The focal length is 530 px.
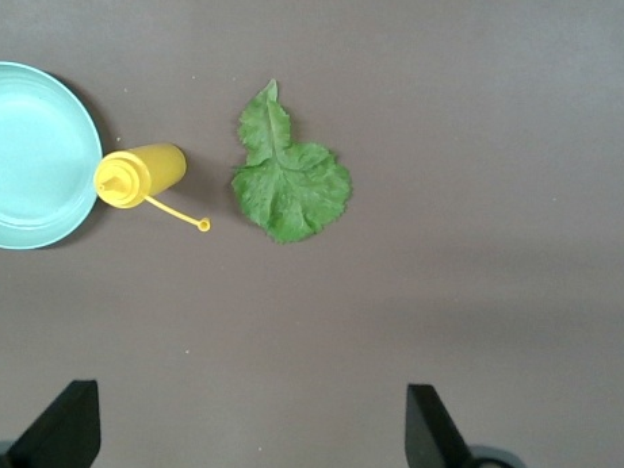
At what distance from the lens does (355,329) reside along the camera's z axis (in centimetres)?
61.2

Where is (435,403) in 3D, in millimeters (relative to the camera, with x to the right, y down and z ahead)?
(31, 44, 138)

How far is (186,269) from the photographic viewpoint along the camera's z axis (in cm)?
59.2

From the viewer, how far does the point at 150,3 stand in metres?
0.52

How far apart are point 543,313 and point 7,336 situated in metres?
0.62

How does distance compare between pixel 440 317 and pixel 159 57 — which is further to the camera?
pixel 440 317

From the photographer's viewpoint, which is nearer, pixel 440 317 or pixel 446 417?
pixel 446 417

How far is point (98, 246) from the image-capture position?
0.58 meters

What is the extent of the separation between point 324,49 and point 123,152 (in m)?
0.24

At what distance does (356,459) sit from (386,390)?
99 mm

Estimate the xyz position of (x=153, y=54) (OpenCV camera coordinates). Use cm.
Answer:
(-16.7, -18.9, 53.4)

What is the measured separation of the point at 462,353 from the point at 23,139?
0.55m

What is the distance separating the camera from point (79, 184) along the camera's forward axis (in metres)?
0.56

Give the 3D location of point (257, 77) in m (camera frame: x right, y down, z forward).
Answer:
(-0.057, -0.165, 0.542)

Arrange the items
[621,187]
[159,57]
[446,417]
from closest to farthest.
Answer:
[446,417] < [159,57] < [621,187]

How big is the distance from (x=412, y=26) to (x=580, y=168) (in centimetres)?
23.7

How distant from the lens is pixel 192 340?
2.010 feet

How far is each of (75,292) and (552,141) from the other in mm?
557

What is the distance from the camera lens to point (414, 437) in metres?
0.14

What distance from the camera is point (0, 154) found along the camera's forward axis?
0.55 m

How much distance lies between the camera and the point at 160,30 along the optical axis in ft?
1.73

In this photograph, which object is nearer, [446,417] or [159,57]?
[446,417]

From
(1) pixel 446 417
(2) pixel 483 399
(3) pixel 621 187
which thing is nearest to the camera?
(1) pixel 446 417
